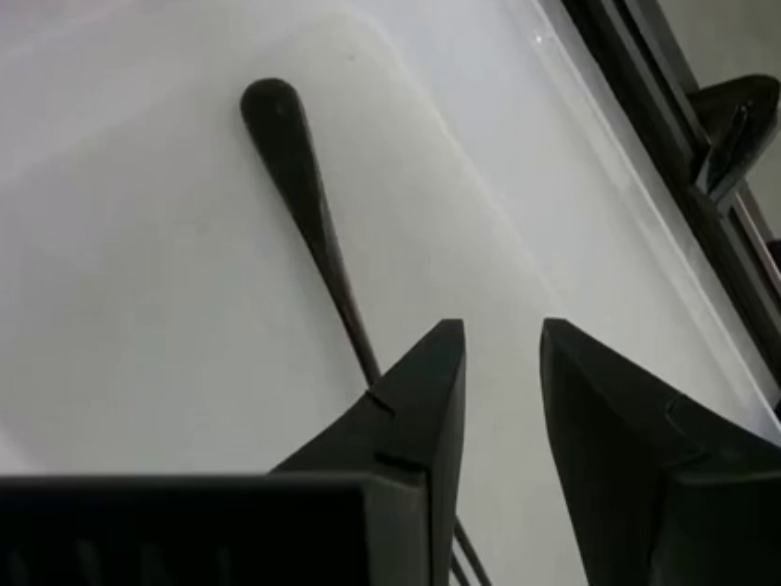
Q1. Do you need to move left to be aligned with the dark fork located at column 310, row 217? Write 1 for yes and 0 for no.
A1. 1

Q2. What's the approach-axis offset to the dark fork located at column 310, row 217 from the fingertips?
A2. The dark fork located at column 310, row 217 is 9.8 cm ahead.

